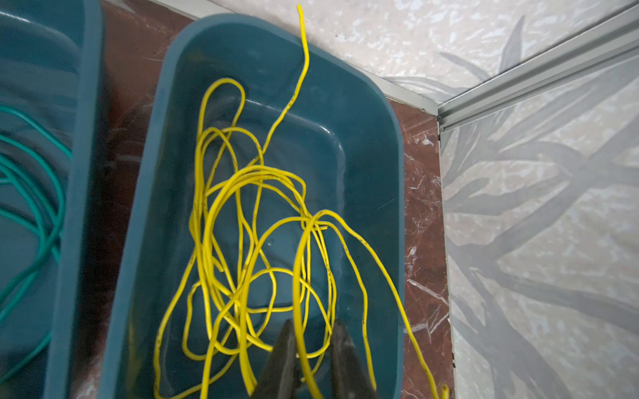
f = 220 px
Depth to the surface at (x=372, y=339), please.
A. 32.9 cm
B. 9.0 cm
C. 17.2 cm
C. 17.2 cm

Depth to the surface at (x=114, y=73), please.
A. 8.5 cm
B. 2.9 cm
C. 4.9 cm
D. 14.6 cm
D. 14.6 cm

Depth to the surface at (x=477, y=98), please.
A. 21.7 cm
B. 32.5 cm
B. 32.5 cm

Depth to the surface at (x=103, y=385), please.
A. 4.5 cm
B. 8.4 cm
B. 8.4 cm

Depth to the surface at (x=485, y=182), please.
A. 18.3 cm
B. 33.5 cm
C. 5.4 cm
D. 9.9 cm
B. 33.5 cm

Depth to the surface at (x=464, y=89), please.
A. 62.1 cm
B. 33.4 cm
B. 33.4 cm

